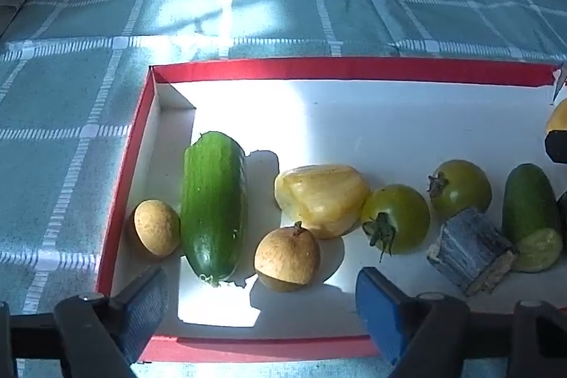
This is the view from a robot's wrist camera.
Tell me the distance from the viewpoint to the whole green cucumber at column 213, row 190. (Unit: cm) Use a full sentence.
The whole green cucumber at column 213, row 190 is at a depth of 21.5 centimetres.
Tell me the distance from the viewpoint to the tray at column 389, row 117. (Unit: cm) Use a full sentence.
The tray at column 389, row 117 is at a depth of 29.9 centimetres.
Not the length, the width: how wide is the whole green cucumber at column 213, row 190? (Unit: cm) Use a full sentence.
The true width of the whole green cucumber at column 213, row 190 is 3.1 centimetres.
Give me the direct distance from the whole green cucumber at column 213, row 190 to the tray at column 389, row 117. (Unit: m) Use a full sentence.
Measured in 3D, the distance from the whole green cucumber at column 213, row 190 to the tray at column 389, row 117 is 0.142 metres.
